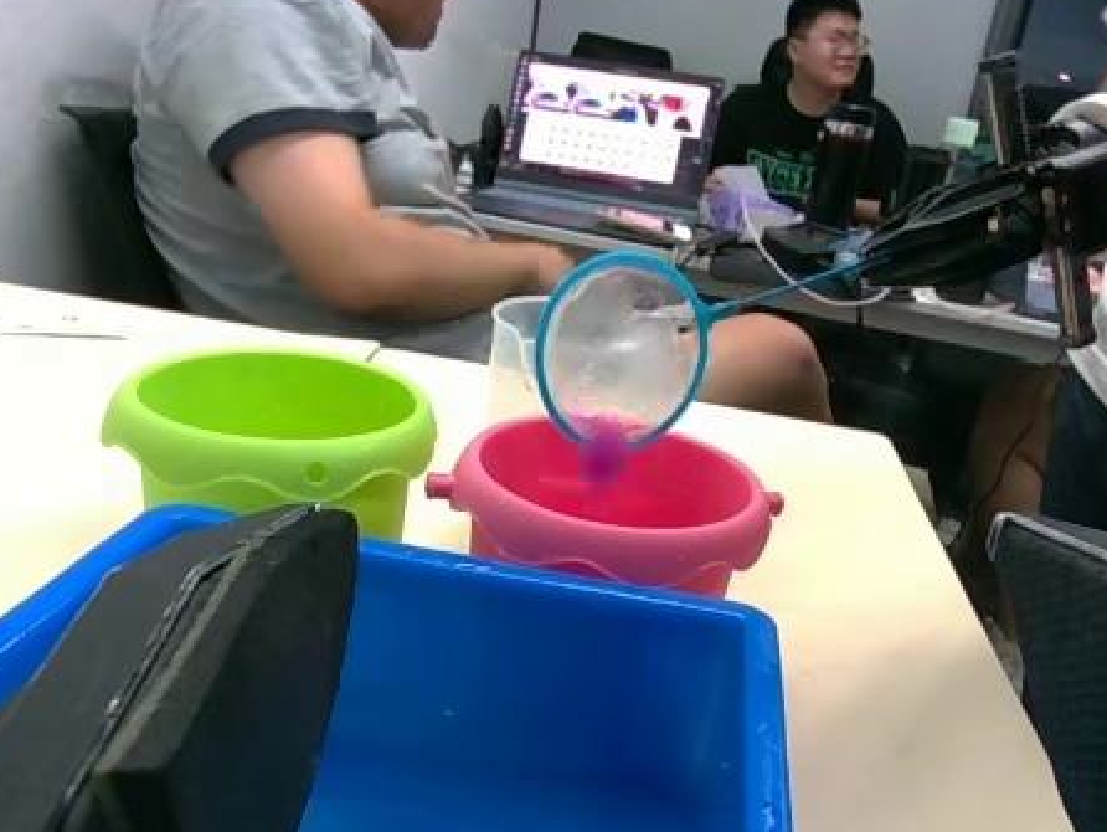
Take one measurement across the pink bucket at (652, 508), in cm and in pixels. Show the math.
Real size ≈ 12.3 cm
Edges: (444, 474), (769, 528)
Apparent size = √((769 − 444)² + (528 − 474)²) = 329 px
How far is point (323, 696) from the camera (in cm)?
8.8
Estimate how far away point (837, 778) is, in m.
0.364
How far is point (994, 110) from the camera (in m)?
0.410
